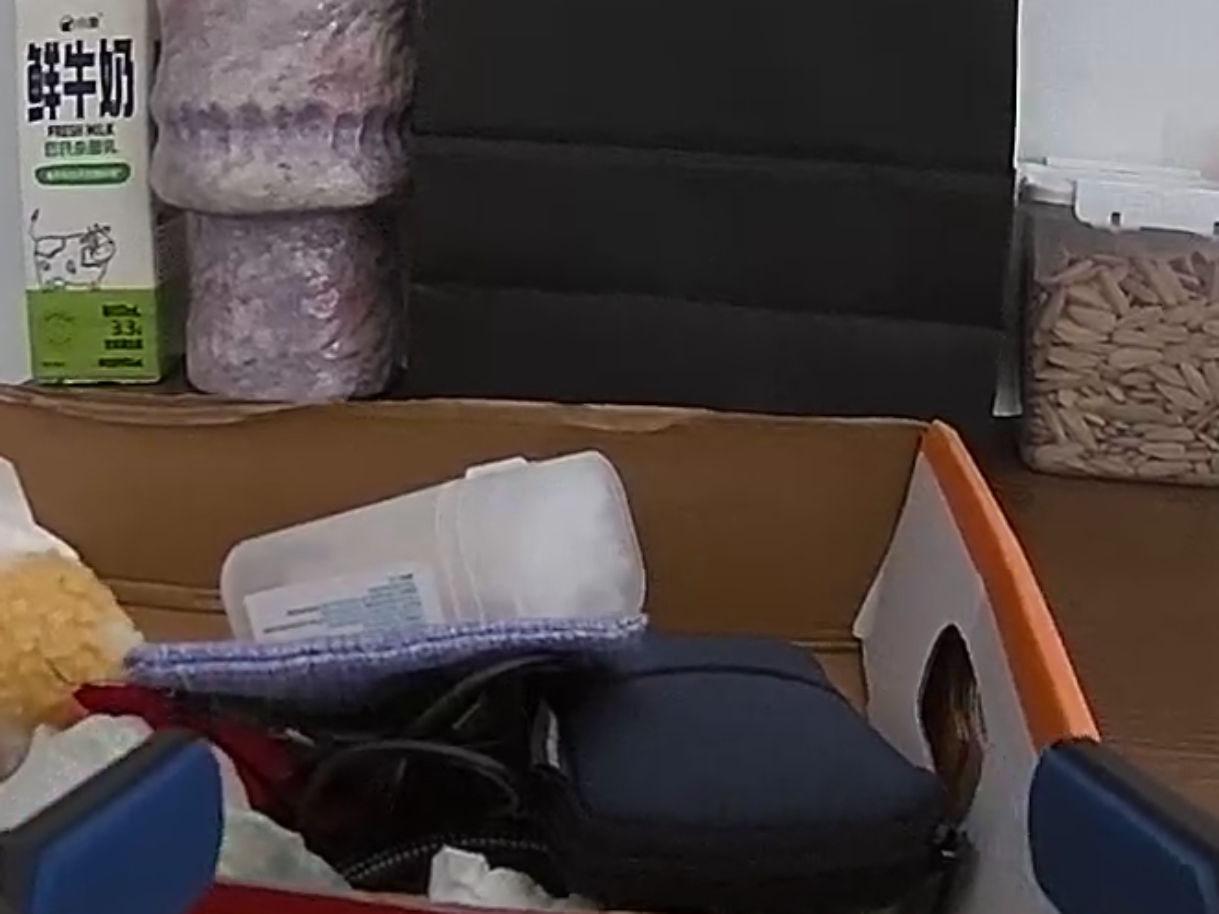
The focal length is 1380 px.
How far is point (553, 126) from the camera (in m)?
0.565
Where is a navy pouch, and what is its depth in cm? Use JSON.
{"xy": [715, 780], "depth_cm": 23.1}
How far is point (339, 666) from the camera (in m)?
0.240
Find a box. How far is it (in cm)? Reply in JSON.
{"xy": [847, 539], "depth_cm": 37.7}
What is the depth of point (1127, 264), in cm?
52.6
